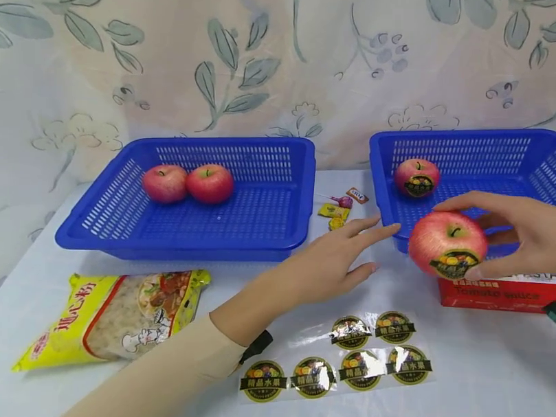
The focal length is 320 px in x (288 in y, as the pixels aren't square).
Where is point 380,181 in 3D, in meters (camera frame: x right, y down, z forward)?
(0.158, -0.046, 0.476)

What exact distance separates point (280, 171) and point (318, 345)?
35.5 cm

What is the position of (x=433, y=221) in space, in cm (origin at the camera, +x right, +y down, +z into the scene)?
(16.9, 1.5, 33.0)

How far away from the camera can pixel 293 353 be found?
421 millimetres

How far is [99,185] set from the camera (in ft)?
1.832

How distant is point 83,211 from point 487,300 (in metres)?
0.594

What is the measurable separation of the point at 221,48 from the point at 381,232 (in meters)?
0.377

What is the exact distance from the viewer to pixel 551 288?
0.394m

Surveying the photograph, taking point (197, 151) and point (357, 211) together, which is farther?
point (197, 151)

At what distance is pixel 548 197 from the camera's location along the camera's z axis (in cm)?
51.4

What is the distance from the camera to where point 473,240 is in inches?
12.07

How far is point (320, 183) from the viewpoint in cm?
64.5

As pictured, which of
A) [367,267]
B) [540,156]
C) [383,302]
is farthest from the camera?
[540,156]

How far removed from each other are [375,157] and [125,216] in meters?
0.438

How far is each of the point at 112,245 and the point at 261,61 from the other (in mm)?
402

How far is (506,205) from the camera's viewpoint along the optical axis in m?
0.290

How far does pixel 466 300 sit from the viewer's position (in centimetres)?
41.2

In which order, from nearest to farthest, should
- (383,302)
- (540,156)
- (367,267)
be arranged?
1. (367,267)
2. (383,302)
3. (540,156)

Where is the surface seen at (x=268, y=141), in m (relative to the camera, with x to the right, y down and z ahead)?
(-0.015, -0.140, 0.612)

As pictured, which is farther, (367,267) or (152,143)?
(152,143)

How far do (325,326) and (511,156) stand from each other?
1.635ft

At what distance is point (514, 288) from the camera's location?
0.402 metres
